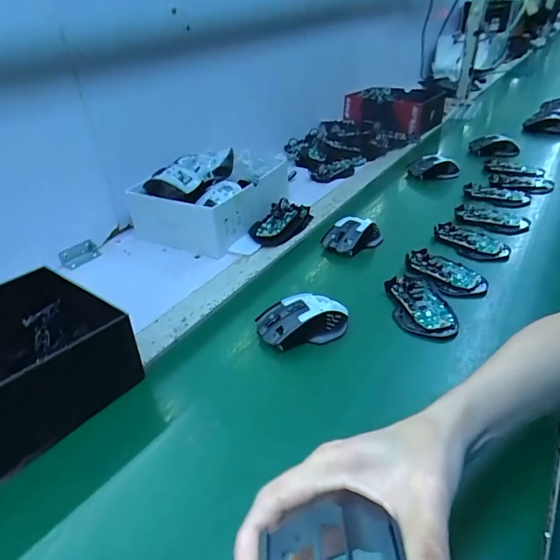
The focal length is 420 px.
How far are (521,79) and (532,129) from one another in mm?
1185

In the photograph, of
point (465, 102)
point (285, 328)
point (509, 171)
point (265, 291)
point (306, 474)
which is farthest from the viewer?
point (465, 102)

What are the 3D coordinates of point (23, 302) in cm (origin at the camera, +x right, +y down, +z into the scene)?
(-31.0, 2.7, 51.2)

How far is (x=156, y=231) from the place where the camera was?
735 mm

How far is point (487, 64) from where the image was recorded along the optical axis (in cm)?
164.8

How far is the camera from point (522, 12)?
6.611 feet

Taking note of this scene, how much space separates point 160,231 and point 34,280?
24.1cm

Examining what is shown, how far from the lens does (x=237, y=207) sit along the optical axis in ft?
2.223

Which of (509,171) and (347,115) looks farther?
(347,115)

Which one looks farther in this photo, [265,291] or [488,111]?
[488,111]

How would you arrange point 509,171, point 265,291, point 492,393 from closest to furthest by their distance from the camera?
1. point 492,393
2. point 265,291
3. point 509,171

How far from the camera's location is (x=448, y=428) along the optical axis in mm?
237

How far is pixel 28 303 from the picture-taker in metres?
0.518

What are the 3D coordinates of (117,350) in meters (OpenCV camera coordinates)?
(-0.173, 0.075, 0.452)

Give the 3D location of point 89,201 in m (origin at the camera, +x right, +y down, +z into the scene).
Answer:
(-0.347, -0.144, 0.775)

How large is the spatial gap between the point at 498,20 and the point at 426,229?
1340mm

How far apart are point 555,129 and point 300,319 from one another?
3.336 feet

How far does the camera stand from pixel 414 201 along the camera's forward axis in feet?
3.122

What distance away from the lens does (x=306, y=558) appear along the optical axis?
168mm

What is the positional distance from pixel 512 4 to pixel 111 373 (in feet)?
7.483

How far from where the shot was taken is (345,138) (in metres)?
1.062

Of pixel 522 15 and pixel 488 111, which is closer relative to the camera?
pixel 488 111

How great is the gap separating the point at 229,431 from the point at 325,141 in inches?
31.67
